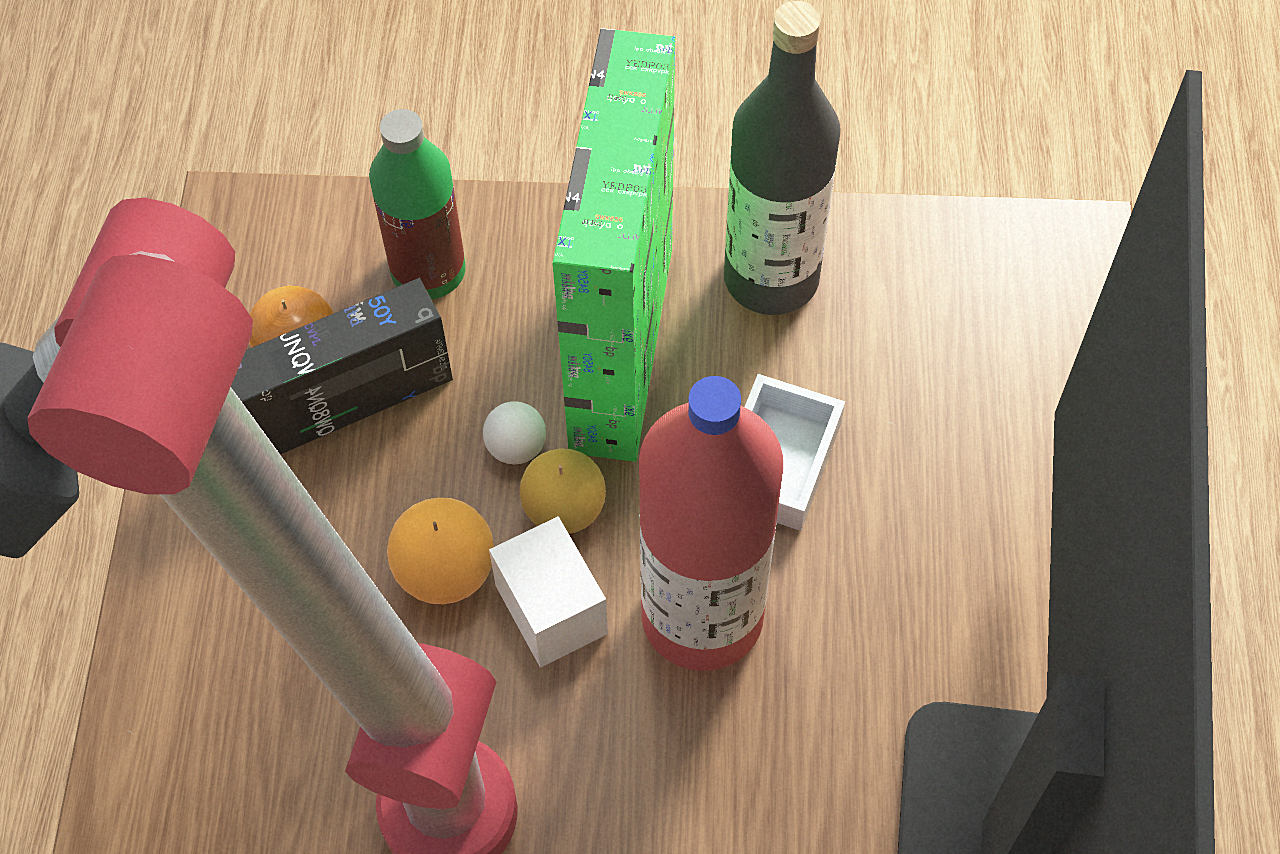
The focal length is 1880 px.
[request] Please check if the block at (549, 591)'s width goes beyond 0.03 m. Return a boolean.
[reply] true
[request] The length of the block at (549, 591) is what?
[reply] ~0.09 m
